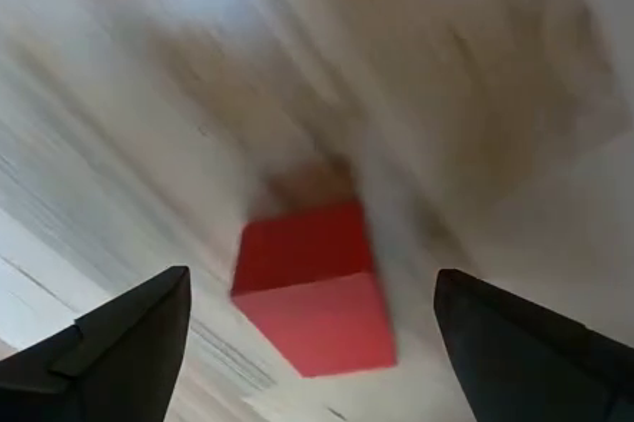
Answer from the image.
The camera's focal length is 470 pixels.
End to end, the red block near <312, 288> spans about 45 millimetres.
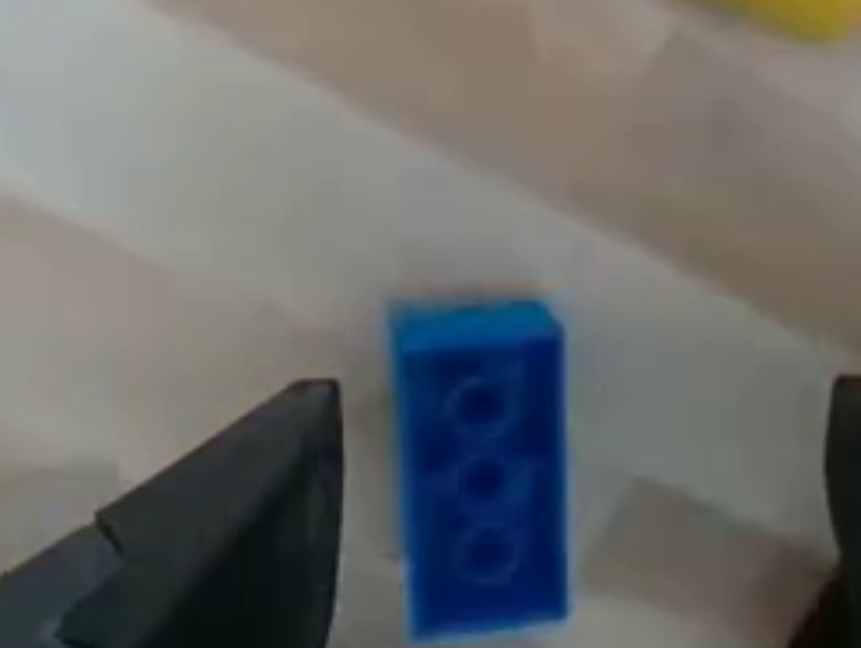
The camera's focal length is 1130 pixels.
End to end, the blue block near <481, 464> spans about 69 millimetres.
